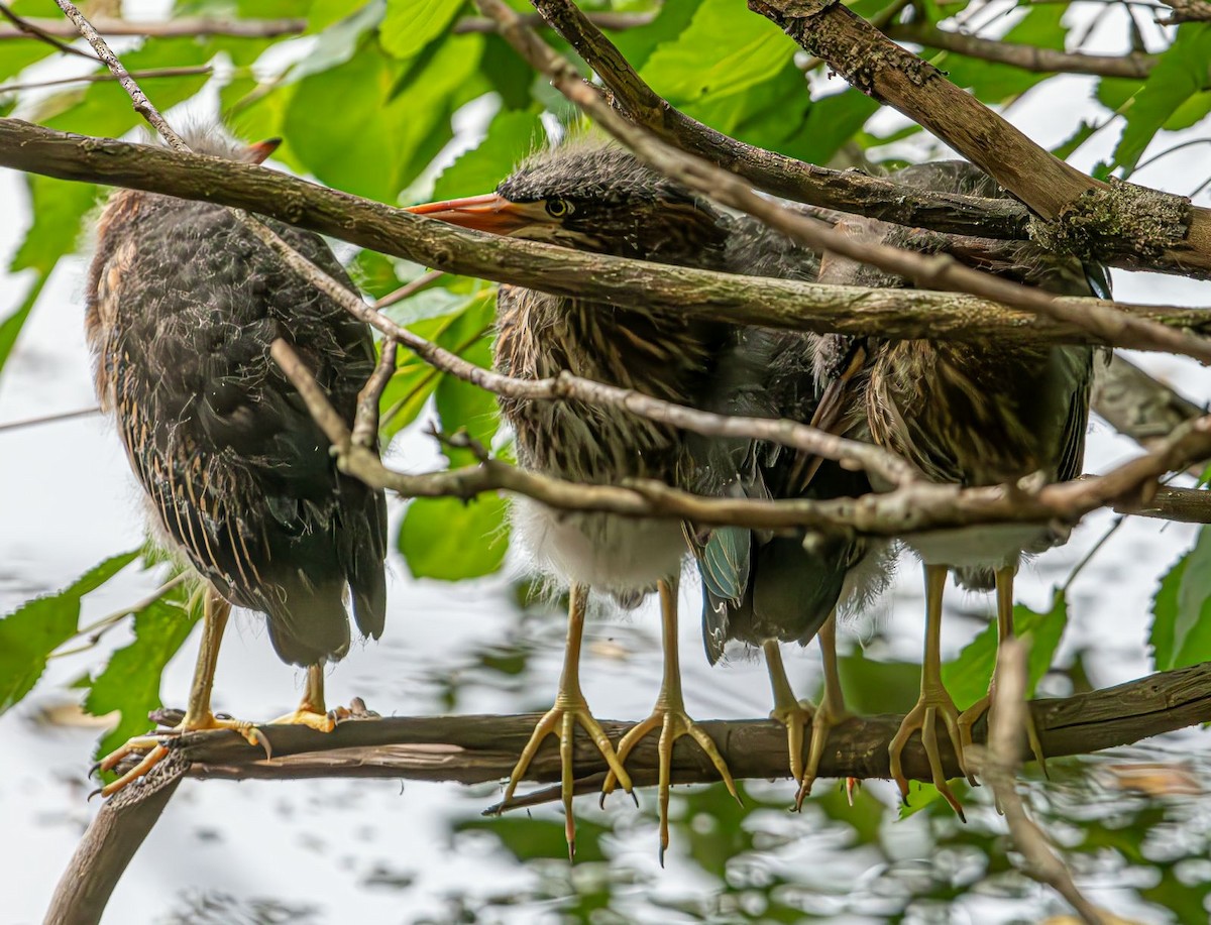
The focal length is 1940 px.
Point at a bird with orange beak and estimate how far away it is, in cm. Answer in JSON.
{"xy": [620, 436], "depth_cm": 61.4}
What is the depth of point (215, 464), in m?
0.623
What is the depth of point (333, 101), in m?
0.670
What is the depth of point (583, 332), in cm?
60.2
